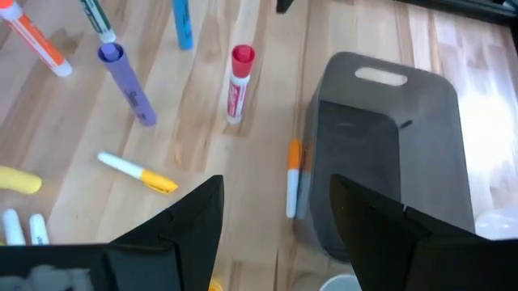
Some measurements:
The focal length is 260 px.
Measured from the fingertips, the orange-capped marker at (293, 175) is 0.180 metres away.
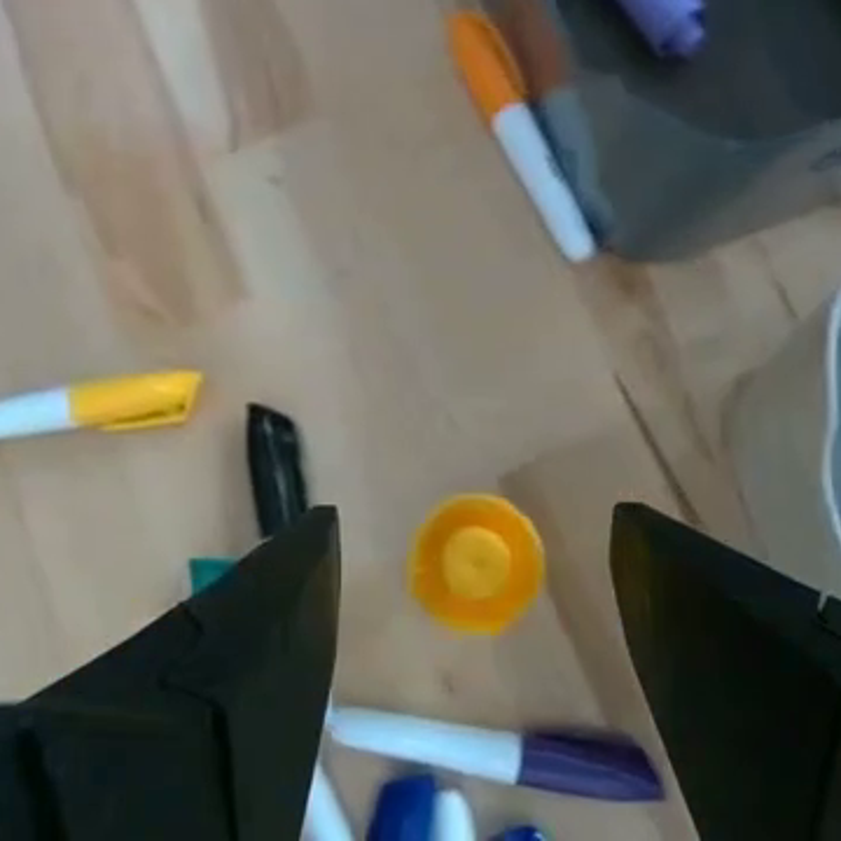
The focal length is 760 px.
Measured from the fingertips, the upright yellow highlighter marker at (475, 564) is 0.011 metres away.
